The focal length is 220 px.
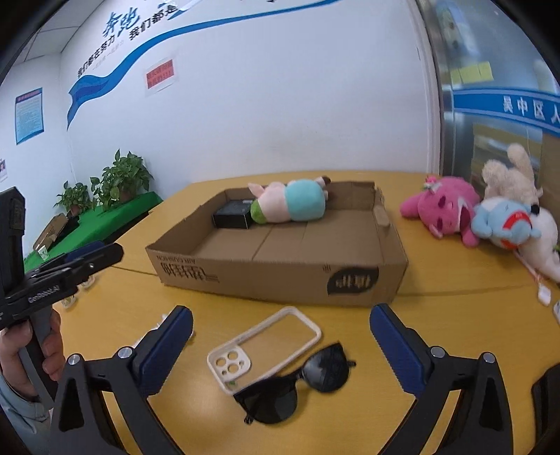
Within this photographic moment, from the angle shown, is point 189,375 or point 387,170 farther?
point 387,170

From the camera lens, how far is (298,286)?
0.961 ft

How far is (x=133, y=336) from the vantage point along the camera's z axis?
285mm

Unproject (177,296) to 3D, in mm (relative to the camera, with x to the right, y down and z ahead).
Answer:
(-196, 104, 366)

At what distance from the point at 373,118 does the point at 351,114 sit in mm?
106

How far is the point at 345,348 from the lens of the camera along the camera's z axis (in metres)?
0.246

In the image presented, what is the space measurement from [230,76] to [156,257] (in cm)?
94.6

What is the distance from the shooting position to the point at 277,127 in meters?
0.910

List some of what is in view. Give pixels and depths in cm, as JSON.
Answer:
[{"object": "cardboard box", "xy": [280, 276], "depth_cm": 29.0}, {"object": "pink plush", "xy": [445, 209], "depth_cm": 36.1}, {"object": "white phone case", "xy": [265, 346], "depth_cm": 26.4}]

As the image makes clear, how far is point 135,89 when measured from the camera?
2.845ft

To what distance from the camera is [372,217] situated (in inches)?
19.84

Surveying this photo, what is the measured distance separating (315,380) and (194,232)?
0.420m

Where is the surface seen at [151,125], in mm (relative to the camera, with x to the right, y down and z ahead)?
(-801, -719, 1005)

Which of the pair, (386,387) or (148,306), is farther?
(148,306)

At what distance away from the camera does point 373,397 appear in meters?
0.181

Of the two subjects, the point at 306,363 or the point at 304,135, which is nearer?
the point at 306,363

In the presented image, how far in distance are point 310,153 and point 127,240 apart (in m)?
0.865

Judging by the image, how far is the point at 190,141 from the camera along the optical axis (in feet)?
3.379
